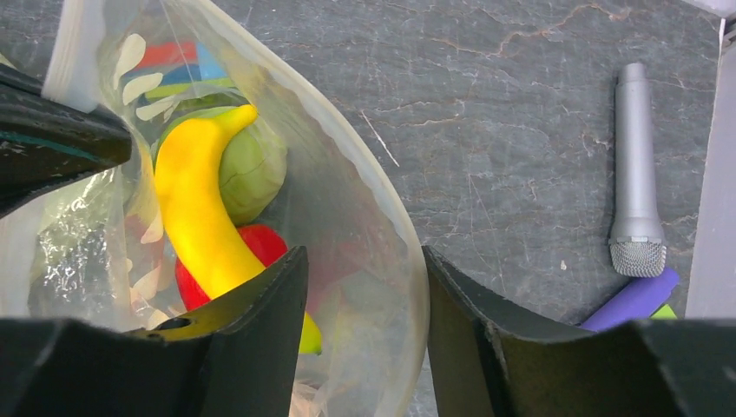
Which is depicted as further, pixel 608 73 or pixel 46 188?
pixel 608 73

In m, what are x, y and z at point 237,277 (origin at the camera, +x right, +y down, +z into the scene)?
(-0.066, 0.035, 0.191)

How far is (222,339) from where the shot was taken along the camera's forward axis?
6.1cm

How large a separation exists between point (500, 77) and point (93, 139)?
400 mm

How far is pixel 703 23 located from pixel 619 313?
39.3 cm

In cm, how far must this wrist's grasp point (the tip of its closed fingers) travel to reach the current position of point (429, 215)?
23.5

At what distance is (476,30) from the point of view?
1.368 feet

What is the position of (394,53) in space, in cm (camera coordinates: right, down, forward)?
(3.0, -16.6, 39.8)

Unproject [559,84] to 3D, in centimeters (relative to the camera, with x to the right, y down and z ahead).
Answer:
(21.9, -14.1, 42.1)

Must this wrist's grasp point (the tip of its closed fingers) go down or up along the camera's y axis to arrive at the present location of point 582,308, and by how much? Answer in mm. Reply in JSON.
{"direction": "down", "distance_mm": 85}

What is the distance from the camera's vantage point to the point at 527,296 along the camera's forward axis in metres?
0.38

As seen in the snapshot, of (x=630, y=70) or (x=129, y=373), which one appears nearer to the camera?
(x=129, y=373)

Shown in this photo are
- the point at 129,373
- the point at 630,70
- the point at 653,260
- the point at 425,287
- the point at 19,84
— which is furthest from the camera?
the point at 630,70

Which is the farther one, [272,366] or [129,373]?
[272,366]

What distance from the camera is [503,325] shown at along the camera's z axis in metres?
0.07

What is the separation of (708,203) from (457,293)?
49.8 centimetres

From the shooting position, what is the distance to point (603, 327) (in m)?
0.35

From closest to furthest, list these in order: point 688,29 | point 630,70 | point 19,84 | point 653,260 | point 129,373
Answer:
point 129,373 → point 19,84 → point 653,260 → point 630,70 → point 688,29

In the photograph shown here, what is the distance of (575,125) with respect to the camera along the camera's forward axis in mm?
416

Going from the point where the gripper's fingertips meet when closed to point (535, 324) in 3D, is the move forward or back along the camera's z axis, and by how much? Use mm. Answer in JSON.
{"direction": "back", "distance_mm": 77}

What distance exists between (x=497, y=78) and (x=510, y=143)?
75 millimetres

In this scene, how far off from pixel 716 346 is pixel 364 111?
36.9 centimetres

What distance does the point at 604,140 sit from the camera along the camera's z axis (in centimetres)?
41.8

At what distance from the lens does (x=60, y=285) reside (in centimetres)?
30.3

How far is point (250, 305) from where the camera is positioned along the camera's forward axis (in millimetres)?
85

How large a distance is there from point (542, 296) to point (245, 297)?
362 mm

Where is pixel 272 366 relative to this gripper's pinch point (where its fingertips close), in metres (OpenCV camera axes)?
(-0.021, 0.022, -0.058)
